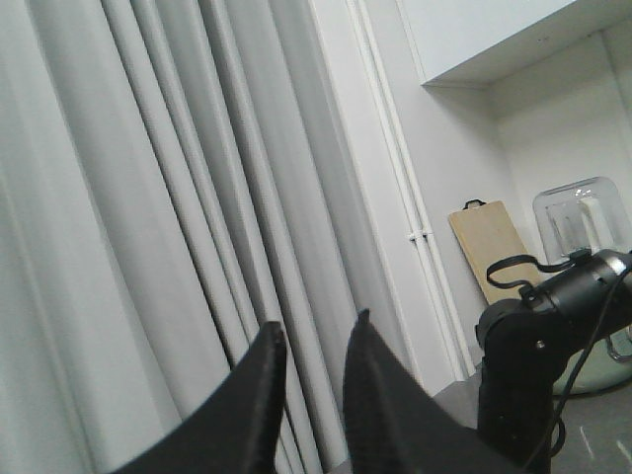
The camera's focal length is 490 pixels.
estimated 3D distance, the surface at (352,351) to the surface at (426,125) (mm): 1232
estimated depth of the surface at (306,187) (mm): 971
range to the surface at (106,229) (mm): 711
the surface at (42,166) camera distance (mm): 673
